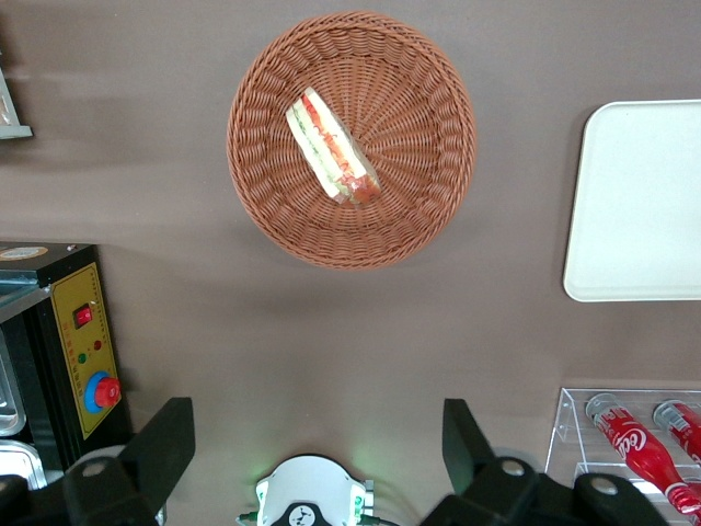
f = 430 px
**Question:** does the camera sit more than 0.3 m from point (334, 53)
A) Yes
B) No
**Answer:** A)

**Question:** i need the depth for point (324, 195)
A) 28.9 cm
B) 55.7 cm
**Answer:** B)

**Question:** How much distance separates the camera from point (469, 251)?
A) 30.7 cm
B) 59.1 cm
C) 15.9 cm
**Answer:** B)

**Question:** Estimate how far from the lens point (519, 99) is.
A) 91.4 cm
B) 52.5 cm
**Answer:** B)

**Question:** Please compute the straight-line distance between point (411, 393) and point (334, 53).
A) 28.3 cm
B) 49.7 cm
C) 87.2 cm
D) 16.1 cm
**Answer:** B)

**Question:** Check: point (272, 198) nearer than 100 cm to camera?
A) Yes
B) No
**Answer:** A)

